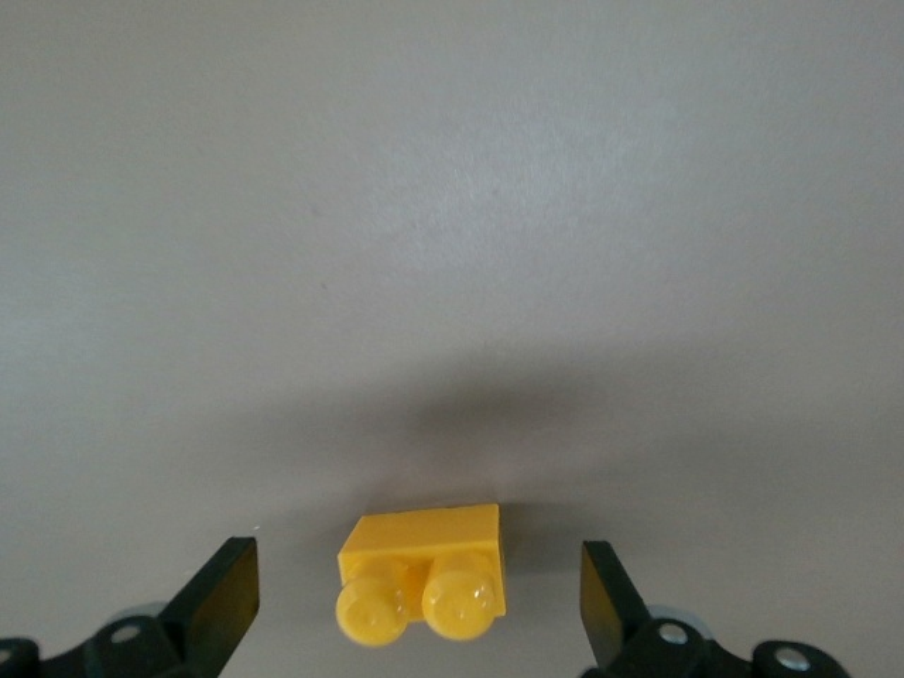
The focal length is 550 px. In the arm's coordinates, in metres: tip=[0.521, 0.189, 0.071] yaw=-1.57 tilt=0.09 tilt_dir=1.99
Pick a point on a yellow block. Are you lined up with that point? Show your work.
Yellow block: pixel (413, 565)
Where the gripper would land: (447, 466)
Offset right in the image ≈ -0.010 m
Offset up in the image ≈ -0.026 m
Image right, in the arm's axes = (cos(yaw), sin(yaw)) = (cos(-1.57), sin(-1.57)) = (0.001, -1.000)
Image up, in the arm's axes = (-sin(yaw), cos(yaw)) = (1.000, 0.001)
Move = offset right * image right + offset up * image up = -0.010 * (0.001, -1.000) + (-0.026) * (1.000, 0.001) = (-0.026, 0.010) m
New position = tip + move = (0.521, 0.189) + (-0.026, 0.010) = (0.495, 0.199) m
Distance to move = sqrt((-0.026)^2 + 0.010^2) = 0.028 m
Lined up (within 0.02 m)? 0.028 >= 0.02, so no
